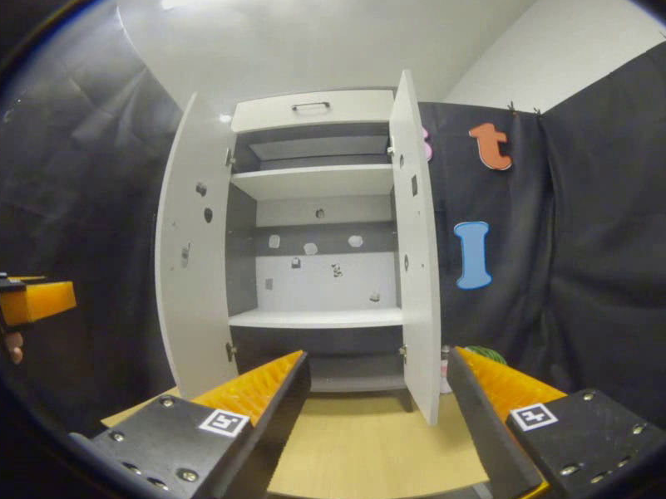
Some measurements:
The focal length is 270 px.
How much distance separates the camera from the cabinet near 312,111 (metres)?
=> around 0.700 metres
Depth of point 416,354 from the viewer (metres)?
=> around 0.504 metres
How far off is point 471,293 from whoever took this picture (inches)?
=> around 38.9 inches
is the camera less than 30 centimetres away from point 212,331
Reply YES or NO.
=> NO
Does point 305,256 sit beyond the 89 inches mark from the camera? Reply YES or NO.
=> NO
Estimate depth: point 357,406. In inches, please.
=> around 27.7 inches
